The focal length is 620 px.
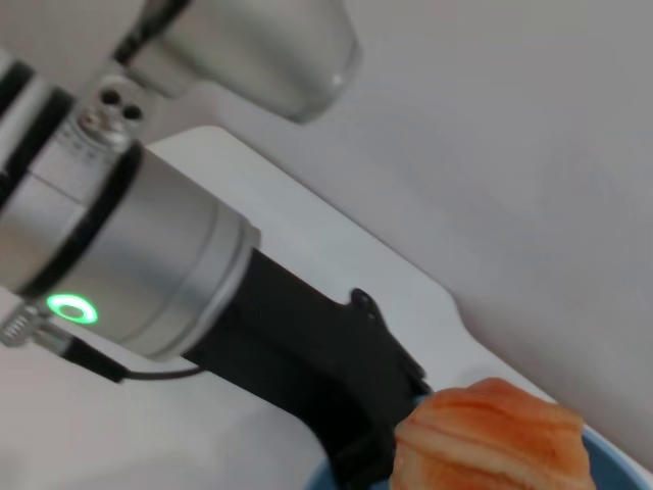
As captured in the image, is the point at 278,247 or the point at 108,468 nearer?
the point at 108,468

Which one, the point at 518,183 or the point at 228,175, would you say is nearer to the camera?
the point at 518,183

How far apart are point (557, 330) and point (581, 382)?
0.04 metres

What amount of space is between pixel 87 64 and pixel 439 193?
558mm

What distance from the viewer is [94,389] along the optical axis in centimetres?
44.4

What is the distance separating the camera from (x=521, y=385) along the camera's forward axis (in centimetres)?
44.1

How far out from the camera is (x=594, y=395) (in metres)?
0.45

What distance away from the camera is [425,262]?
529 millimetres

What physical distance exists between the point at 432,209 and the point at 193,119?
0.36 meters

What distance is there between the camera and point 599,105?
0.34 metres

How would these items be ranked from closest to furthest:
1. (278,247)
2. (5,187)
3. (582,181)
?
(5,187)
(582,181)
(278,247)

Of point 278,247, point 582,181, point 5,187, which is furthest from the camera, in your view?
point 278,247

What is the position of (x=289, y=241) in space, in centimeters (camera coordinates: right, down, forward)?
(-4.1, -0.5, 56.5)

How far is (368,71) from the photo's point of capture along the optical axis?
0.47m

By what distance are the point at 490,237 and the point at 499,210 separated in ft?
0.09

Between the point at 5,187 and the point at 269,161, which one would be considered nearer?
the point at 5,187

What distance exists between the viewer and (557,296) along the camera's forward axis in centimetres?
43.5

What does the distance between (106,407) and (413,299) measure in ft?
0.80

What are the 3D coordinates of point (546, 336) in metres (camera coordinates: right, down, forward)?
(0.158, 0.067, 0.462)

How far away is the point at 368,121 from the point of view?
0.49m

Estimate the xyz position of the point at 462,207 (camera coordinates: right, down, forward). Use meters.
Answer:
(0.097, -0.029, 0.463)

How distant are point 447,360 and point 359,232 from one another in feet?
0.53

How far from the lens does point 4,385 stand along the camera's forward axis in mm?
449
